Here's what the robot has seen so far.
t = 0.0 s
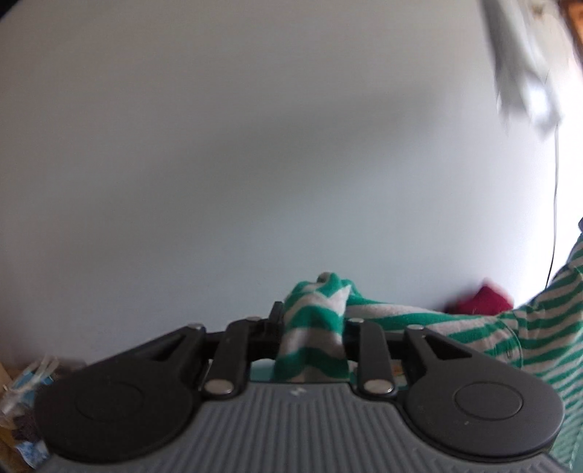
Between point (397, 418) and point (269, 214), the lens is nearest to point (397, 418).
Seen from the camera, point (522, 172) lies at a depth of 57.8 cm.
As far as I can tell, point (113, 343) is 62.6 cm from the camera.
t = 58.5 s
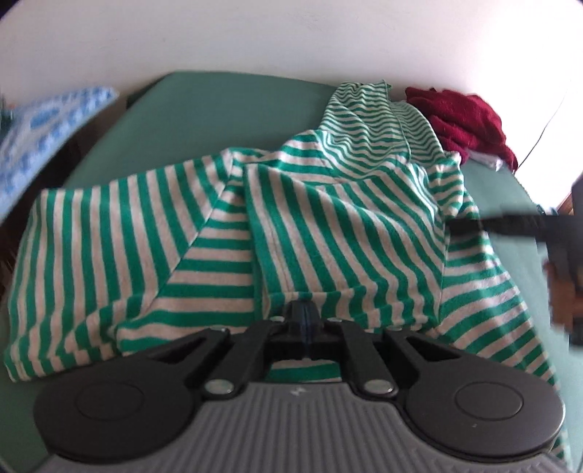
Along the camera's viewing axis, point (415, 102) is 42.8 cm out.
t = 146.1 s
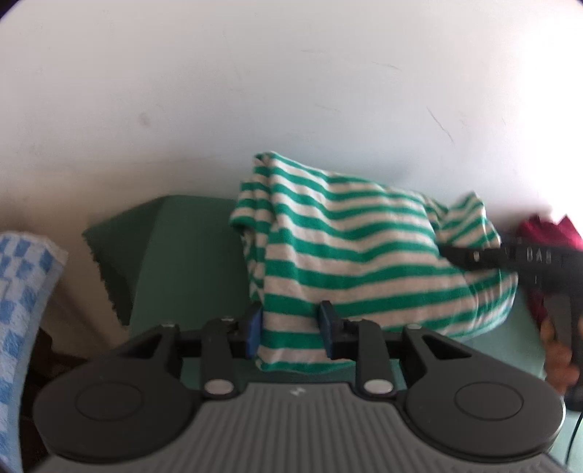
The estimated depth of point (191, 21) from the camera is 12.0 cm.
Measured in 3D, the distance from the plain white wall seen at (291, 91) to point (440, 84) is 12.8 cm.
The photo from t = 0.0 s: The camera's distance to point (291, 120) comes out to 53.9 cm.
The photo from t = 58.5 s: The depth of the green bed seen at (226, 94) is 37.2 cm.
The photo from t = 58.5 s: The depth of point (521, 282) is 22.6 cm.
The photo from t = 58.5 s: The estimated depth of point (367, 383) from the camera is 6.0 cm.
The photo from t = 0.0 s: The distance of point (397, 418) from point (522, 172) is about 87.8 cm.
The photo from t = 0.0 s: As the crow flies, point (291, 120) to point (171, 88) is 29.4 cm.
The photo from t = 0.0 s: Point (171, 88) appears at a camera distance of 50.1 cm.
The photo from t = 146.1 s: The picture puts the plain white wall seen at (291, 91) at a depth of 17.3 cm.
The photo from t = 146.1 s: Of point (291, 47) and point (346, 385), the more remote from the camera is point (291, 47).
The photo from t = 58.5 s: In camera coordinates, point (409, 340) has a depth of 8.4 cm.
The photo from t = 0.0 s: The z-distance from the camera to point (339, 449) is 4.3 cm.
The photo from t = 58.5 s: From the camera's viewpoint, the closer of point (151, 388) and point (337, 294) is point (151, 388).
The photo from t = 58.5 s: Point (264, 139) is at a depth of 29.3 cm.
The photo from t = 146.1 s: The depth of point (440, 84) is 17.9 cm.
